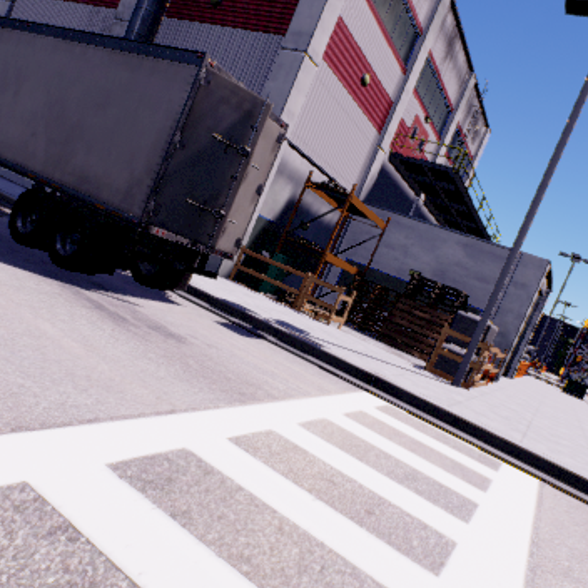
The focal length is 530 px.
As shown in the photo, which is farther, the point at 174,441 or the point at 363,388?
the point at 363,388

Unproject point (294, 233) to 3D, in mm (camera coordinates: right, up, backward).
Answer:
(-4, 2355, -20604)

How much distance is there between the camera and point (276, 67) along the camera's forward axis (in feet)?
55.0

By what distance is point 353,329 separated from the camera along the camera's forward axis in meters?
19.8

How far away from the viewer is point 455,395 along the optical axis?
38.6ft

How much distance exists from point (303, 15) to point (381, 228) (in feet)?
29.1

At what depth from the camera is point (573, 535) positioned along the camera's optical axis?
238 inches

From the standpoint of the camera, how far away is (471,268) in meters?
21.5

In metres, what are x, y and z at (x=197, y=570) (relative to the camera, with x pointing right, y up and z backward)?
(-0.48, -1.37, -2.65)

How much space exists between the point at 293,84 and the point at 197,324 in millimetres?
10386

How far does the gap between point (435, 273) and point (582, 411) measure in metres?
10.1

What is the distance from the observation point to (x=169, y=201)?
830cm

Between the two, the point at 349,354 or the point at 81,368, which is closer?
the point at 81,368

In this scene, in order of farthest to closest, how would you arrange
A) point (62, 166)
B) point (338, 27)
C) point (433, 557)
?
point (338, 27), point (62, 166), point (433, 557)

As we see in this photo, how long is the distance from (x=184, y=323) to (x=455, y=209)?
2652 centimetres

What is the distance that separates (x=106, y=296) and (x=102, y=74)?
3962 mm

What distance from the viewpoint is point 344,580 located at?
3149 millimetres

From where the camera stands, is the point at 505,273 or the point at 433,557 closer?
the point at 433,557

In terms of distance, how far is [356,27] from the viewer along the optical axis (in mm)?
18721

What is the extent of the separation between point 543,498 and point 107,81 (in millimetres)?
9147

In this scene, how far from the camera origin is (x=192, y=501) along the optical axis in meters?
3.27

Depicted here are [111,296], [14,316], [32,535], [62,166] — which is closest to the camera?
[32,535]

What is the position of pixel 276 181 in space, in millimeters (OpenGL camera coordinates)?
(-625, 3828, -18073)
